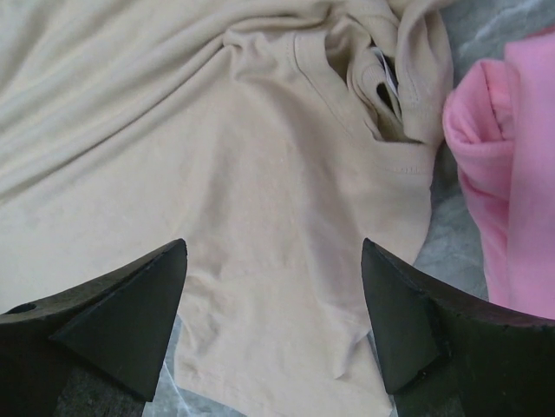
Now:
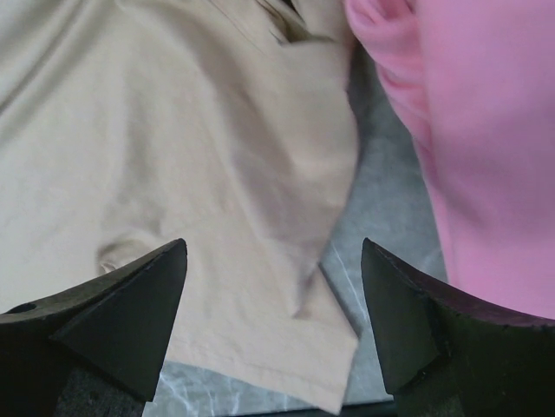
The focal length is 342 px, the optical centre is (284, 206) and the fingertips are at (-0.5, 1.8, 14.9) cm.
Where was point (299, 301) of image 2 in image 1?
[345, 365]
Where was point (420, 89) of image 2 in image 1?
[500, 200]
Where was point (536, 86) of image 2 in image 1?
out of view
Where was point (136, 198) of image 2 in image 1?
[204, 241]
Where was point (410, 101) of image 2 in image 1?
[488, 208]
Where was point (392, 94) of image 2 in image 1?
[471, 197]
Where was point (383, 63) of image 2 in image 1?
[469, 173]
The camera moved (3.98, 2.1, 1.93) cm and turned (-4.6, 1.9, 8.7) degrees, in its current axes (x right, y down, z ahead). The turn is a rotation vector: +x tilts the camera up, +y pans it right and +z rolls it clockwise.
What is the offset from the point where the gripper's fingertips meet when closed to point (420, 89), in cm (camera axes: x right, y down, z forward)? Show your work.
In image 1: (500, 200)
Lens distortion: small
Without the rotation = (500, 200) rotated by (4.6, -1.9, -8.7) degrees = (481, 141)
Disparity in x = 481 − 420 = 61 px
Pixels from centre = 481 − 284 = 197 px
Depth = (focal length × move right − pixels from centre × move ahead) ÷ disparity = (342 × 3.98 − 197 × 1.93) ÷ 61 = (1361.16 − 380.21) ÷ 61 = 980.95 ÷ 61 = 16.1 cm
Right of the camera = (x − centre x) × depth ÷ focal length = (420 − 284) × 16.1 ÷ 342 = 6.4 cm
Down from the camera = (y − centre y) × depth ÷ focal length = (89 − 206) × 16.1 ÷ 342 = -5.5 cm
Offset = (right, down, depth) − fingertips = (6.4, -5.5, 16.1) − (-0.5, 1.8, 14.9) = (6.9, -7.3, 1.2) cm
Is that point where the fingertips would close? no
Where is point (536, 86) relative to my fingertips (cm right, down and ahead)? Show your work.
In image 1: out of view, so can't triangulate
Depth by eye ≈ 13.1 cm
Right of the camera ≈ 9.8 cm
Down from the camera ≈ -4.7 cm
Offset = (right, down, depth) − fingertips = (9.8, -4.7, 13.1) − (-0.5, 1.8, 14.9) = (10.3, -6.5, -1.8) cm
Is that point where the fingertips would close? no
